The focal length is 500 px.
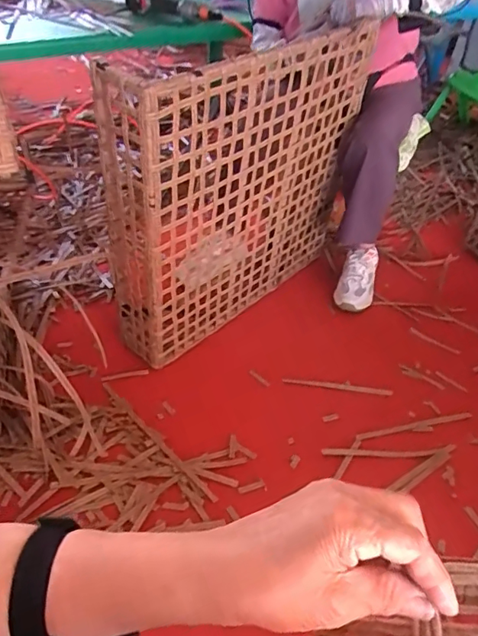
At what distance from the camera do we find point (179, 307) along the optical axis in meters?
1.034

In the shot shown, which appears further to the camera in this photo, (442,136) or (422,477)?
(442,136)

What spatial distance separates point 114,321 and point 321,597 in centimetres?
99.5

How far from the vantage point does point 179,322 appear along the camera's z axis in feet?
3.499

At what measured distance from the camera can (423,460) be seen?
103.5cm

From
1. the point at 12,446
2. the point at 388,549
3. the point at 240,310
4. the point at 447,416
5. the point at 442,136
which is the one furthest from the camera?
the point at 442,136

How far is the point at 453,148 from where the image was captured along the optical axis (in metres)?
1.922

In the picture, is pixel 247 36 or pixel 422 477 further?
pixel 247 36

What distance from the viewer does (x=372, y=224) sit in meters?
1.286

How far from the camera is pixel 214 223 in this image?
3.194 feet

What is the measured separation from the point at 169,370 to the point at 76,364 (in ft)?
0.663

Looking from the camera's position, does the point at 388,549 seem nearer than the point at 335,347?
Yes

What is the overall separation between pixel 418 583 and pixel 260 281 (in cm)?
99.8

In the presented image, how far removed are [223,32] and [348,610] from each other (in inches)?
55.43

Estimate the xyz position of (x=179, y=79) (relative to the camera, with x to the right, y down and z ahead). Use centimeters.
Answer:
(-8.4, -34.0, 71.8)

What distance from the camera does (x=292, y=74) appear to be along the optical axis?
0.908m

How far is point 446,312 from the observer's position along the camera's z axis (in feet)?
4.382

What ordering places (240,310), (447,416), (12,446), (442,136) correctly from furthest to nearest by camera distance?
(442,136) → (240,310) → (447,416) → (12,446)

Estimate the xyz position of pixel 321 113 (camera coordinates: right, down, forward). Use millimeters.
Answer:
(171, -427, 1050)

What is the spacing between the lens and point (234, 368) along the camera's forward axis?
1142 mm

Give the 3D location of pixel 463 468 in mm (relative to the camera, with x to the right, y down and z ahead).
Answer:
(457, 308, 1029)

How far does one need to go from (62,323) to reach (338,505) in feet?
3.295

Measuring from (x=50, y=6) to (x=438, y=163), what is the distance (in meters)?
1.382
